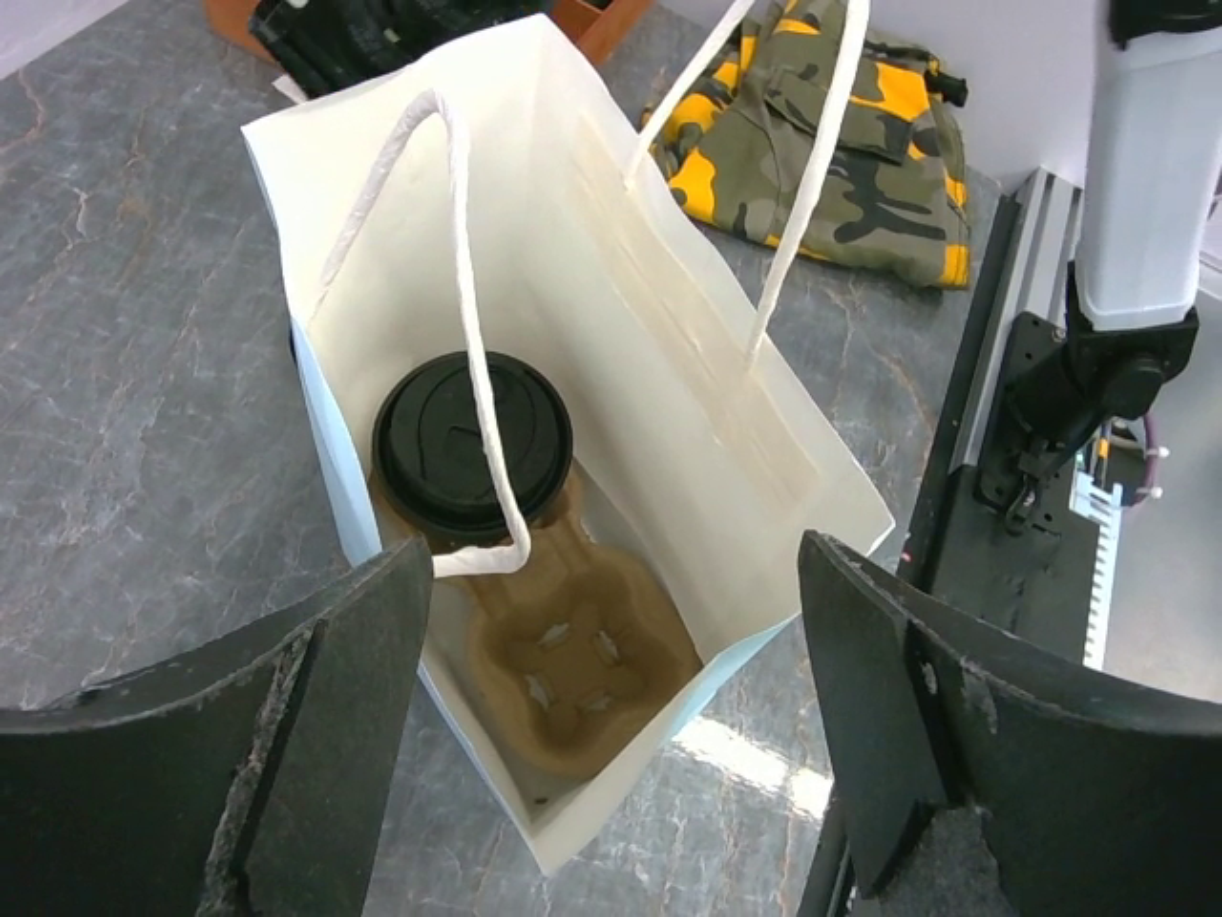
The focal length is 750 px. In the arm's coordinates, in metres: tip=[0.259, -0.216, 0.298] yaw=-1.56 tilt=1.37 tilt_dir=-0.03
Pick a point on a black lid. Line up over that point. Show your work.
Black lid: at (430, 463)
Spot straight below the gripper: (528, 734)
Error right in the picture ≈ -0.052 m
Error up in the picture ≈ 0.093 m
Picture right, in the arm's axes = (cos(yaw), sin(yaw)) = (cos(-1.56), sin(-1.56)) = (0.011, -1.000)
Picture up, in the arm's axes = (-sin(yaw), cos(yaw)) = (1.000, 0.011)
Move = error right × picture right + error up × picture up = -0.052 × (0.011, -1.000) + 0.093 × (1.000, 0.011) = (0.092, 0.053) m
New position = tip + move = (0.259, -0.216) + (0.092, 0.053) = (0.351, -0.163) m
Length of the move = √(0.092² + 0.053²) = 0.106 m
Lined up to begin with (within 0.02 m)? 0.106 ≥ 0.02, so no
